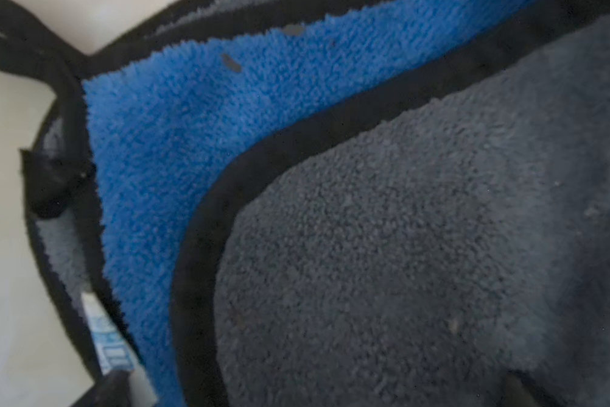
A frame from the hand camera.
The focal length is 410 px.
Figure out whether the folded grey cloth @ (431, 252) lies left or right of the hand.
That's right.
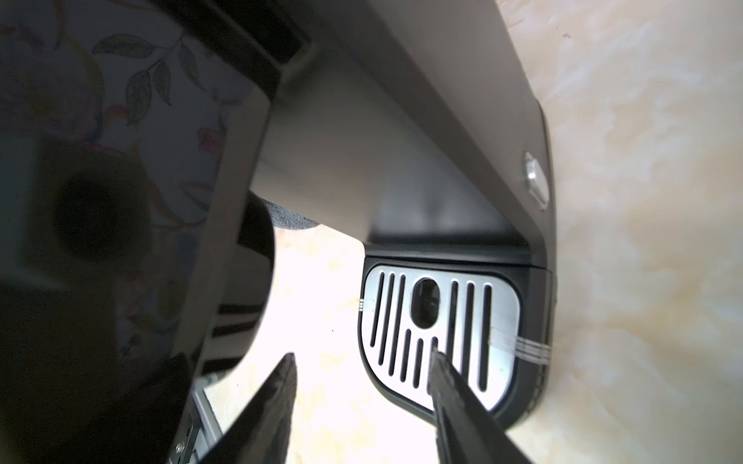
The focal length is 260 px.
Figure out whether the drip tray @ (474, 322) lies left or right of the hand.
That's right.
